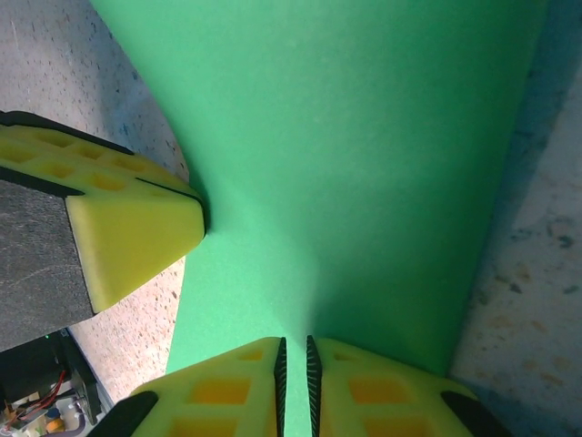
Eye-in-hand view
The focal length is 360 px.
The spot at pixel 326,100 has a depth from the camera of 7.5 cm.
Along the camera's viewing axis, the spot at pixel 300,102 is 8.0 cm out.
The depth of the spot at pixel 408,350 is 7.4 cm.
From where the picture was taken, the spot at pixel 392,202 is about 6.9 cm away.
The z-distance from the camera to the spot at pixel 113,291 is 9.7 cm.
